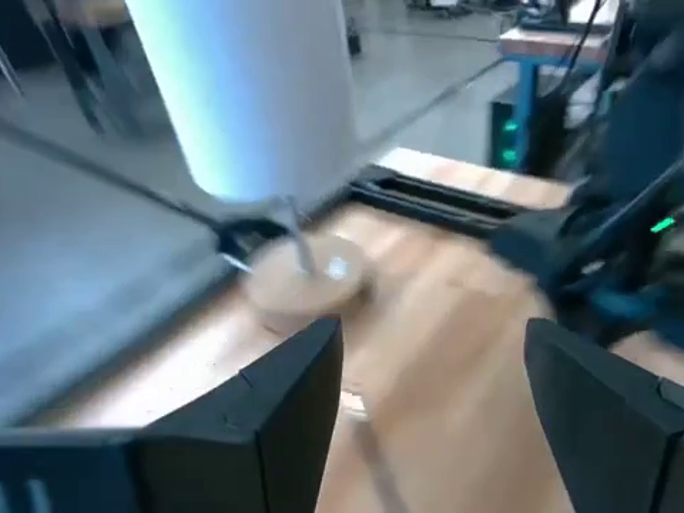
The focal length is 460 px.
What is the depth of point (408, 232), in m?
0.62
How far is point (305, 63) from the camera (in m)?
0.33
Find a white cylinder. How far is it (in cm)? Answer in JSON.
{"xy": [250, 59], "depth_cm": 31.7}
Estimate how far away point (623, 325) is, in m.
0.30
